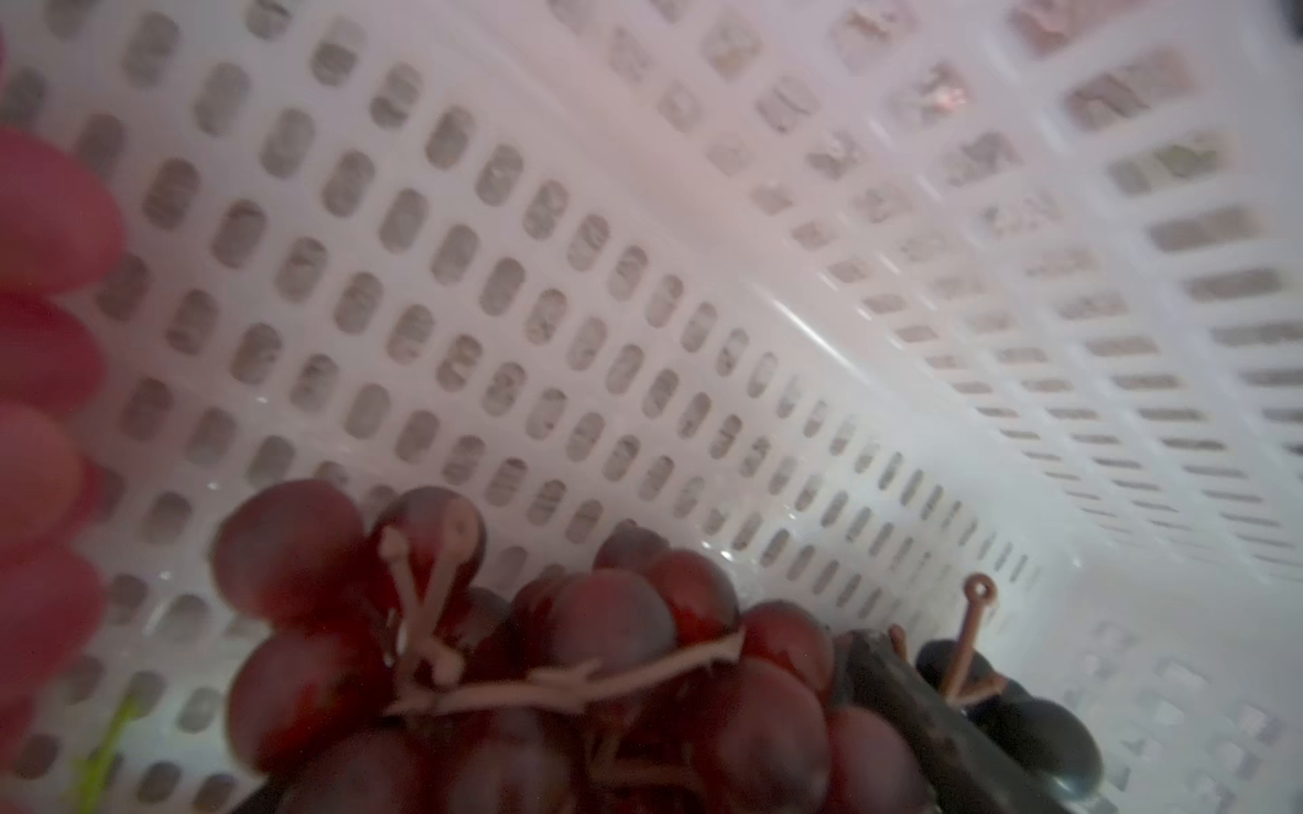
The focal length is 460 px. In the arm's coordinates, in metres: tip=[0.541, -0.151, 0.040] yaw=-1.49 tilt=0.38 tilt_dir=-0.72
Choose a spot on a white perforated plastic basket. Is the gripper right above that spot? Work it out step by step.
White perforated plastic basket: at (839, 286)
Spot straight below the gripper: (629, 611)
Offset right in the picture ≈ 0.043 m
Offset up in the picture ≈ 0.071 m
Picture right, in the arm's axes = (cos(yaw), sin(yaw)) = (cos(-1.49), sin(-1.49)) = (0.081, -0.997)
Picture up, in the arm's axes = (-sin(yaw), cos(yaw)) = (0.997, 0.081)
Move = offset right × picture right + offset up × picture up = 0.043 × (0.081, -0.997) + 0.071 × (0.997, 0.081) = (0.074, -0.037) m
Goal = tip + move = (0.541, -0.151) + (0.074, -0.037) = (0.615, -0.188) m
Distance to move = √(0.074² + (-0.037)²) = 0.083 m
Lined up (within 0.02 m)? 0.083 ≥ 0.02, so no
